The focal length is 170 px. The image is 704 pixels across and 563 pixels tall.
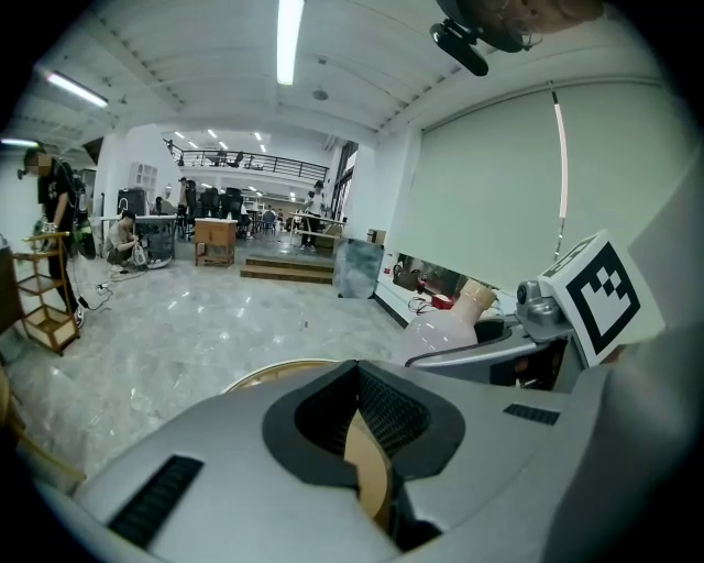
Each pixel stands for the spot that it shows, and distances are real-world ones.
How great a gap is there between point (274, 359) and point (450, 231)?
72.75 inches

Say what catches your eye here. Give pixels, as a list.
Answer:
- bottle [460,317]

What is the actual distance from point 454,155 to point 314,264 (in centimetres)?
248.1

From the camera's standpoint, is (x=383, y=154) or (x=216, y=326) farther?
(x=383, y=154)

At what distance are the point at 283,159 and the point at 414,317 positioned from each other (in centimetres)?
520.9

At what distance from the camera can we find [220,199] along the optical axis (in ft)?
8.624

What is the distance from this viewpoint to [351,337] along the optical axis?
140.8cm

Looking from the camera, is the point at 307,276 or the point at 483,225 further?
the point at 307,276

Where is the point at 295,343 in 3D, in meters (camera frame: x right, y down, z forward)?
(-0.433, 0.491, 1.174)

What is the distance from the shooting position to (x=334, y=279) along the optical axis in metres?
2.481

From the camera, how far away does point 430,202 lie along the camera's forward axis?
168.8cm

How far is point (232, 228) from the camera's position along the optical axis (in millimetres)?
2215

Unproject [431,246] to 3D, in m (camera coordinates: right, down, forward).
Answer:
(0.854, -0.348, 1.675)

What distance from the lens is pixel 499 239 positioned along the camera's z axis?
102.4 centimetres

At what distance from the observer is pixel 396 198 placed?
199.9 centimetres

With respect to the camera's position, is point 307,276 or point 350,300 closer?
point 350,300

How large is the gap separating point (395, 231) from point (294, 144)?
4350mm

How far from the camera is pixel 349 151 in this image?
3.982m
